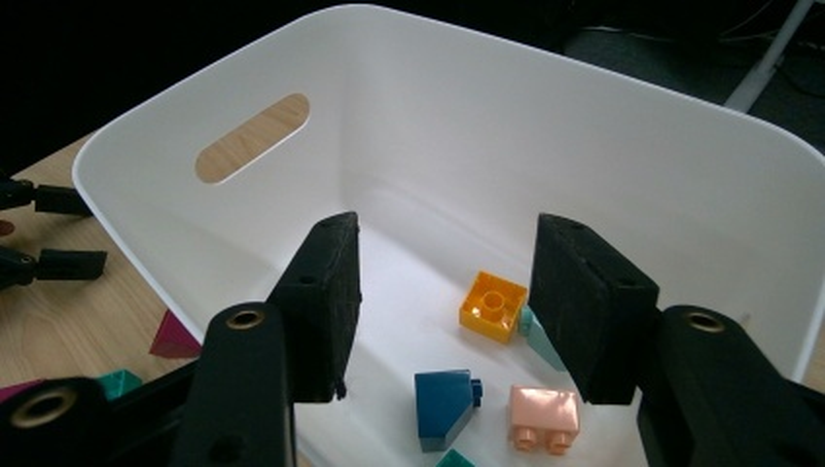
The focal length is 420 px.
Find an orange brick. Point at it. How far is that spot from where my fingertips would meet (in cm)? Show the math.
Where the fingertips would meet: pixel (445, 258), depth: about 11.2 cm
Orange brick: pixel (491, 304), depth: about 26.0 cm
Forward = object depth - fingertip depth = 26.0 - 11.2 = 14.8 cm
Right of the fingertips: about 4.0 cm
Down from the fingertips: about 3.7 cm
Distance = sqrt(forward^2 + right^2 + down^2) = sqrt(14.8^2 + 4.0^2 + 3.7^2) = 15.8 cm
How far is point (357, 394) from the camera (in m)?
0.248
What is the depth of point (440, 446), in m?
0.213
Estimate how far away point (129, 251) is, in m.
0.143
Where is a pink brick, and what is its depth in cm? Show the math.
Location: (545, 417)
Edges: (511, 417), (579, 425)
Span in pixels = sqrt((579 - 511)^2 + (425 - 417)^2) = 68 px
Physical span: about 3.1 cm
Depth = focal length * physical span / span in pixels = 420 * 3.1 / 68 = 19.1 cm
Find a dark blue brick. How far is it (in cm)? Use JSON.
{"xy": [444, 407], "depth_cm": 20.6}
